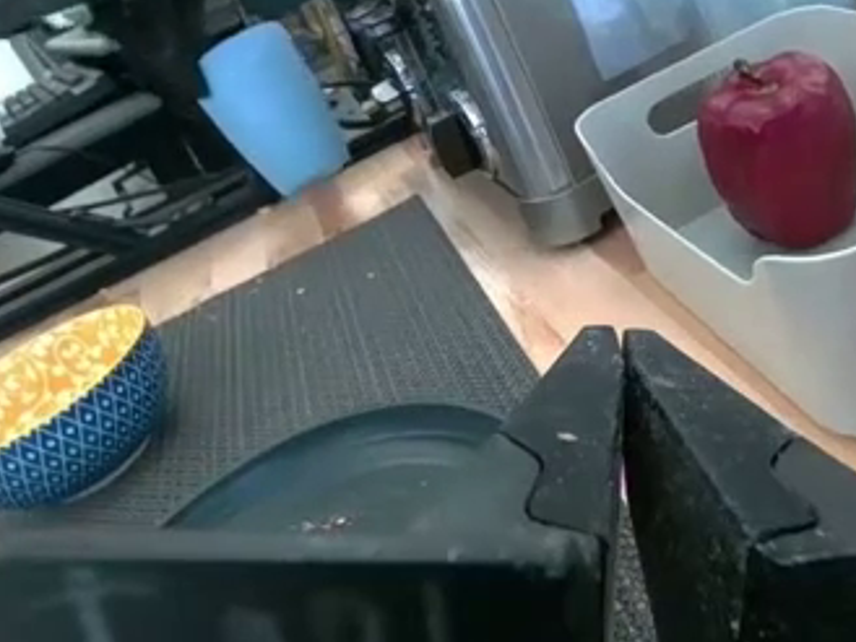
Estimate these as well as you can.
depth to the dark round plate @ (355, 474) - 33.9 cm
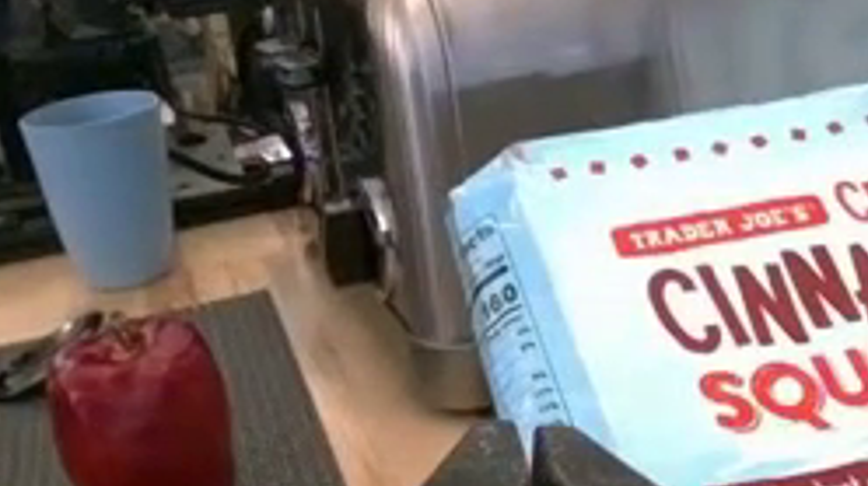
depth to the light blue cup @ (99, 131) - 61.4 cm
